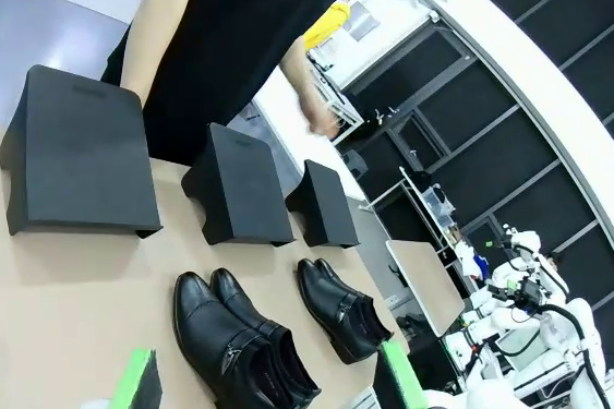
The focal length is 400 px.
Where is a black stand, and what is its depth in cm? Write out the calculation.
Pixel: (317, 199)
Endpoints: (305, 169), (330, 244)
Size in pixels = √((330 − 305)² + (244 − 169)²) = 79 px
Physical size ≈ 22.3 cm
Distance from the camera = focal length × physical size ÷ size in pixels = 400 × 22.3 ÷ 79 = 112.9 cm
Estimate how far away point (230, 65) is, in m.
0.745
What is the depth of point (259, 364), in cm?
52.6
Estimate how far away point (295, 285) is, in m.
0.896
